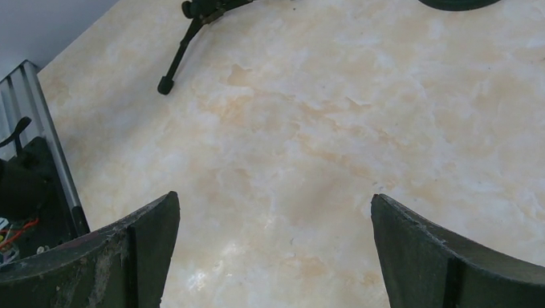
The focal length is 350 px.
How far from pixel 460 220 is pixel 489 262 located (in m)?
0.20

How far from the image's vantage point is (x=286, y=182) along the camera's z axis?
32.5 cm

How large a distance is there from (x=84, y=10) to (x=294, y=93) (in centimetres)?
46.6

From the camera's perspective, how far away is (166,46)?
0.48m

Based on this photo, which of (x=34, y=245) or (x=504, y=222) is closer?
(x=504, y=222)

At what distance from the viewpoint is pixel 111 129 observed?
45.6 centimetres

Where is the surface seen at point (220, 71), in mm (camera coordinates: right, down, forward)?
(-63, -99, 421)

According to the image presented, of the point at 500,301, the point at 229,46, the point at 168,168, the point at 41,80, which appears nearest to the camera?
the point at 500,301

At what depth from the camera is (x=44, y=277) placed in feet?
0.22

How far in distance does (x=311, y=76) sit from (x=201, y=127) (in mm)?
134

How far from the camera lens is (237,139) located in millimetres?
369

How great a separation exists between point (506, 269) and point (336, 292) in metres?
0.21

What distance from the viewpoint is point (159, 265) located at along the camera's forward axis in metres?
0.12

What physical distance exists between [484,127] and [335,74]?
0.14m

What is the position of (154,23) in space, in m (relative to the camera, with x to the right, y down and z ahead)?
(-0.174, -0.193, 0.518)

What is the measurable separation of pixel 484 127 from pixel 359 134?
0.10 m

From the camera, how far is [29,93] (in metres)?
0.57

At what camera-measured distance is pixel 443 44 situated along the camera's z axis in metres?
0.32

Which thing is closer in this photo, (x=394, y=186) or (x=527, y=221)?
(x=527, y=221)

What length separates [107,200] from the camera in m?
0.41

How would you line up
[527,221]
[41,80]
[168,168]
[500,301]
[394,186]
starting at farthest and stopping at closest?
[41,80] > [168,168] > [394,186] > [527,221] > [500,301]

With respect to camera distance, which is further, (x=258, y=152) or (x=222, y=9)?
(x=222, y=9)

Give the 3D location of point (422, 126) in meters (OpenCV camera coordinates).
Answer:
(0.130, -0.024, 0.296)
